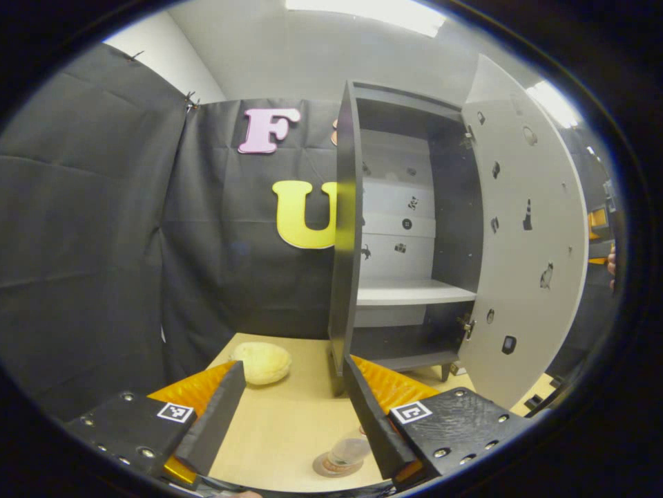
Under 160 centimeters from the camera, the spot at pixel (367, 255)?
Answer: yes
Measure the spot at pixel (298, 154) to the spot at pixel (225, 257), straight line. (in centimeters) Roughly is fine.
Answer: 62 centimeters
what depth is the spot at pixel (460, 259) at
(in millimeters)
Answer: 617 millimeters
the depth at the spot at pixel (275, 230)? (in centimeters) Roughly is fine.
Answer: 85 centimeters
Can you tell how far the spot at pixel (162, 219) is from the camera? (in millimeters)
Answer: 765 millimeters
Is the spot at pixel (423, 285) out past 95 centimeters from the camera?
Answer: no
